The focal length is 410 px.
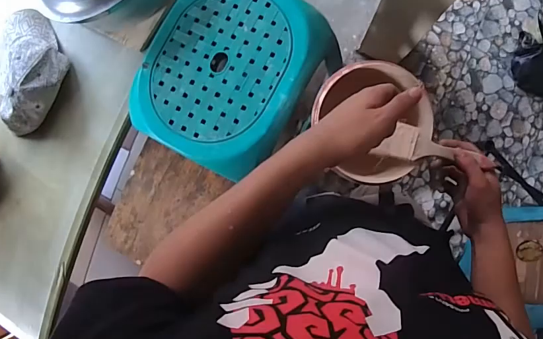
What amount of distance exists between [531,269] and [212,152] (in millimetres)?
838

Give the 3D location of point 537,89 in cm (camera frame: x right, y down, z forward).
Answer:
(110.0, -34.9, 140.9)

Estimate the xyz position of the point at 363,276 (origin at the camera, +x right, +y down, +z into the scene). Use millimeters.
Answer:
(71, 83, 303)

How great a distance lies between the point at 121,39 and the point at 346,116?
0.522 metres

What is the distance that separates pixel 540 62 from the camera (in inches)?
53.54

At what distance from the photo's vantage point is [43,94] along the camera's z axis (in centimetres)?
68.0

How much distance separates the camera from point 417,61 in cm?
142.1

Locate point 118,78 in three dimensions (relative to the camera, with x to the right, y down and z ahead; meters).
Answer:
(-0.296, -0.173, 0.726)

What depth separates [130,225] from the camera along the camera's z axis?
1.177 m

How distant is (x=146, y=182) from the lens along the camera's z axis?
1166mm

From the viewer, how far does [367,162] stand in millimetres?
552

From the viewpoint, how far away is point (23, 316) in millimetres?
774

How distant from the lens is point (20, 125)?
2.272 feet

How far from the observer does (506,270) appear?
441 millimetres

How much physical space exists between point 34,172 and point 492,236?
84.4cm
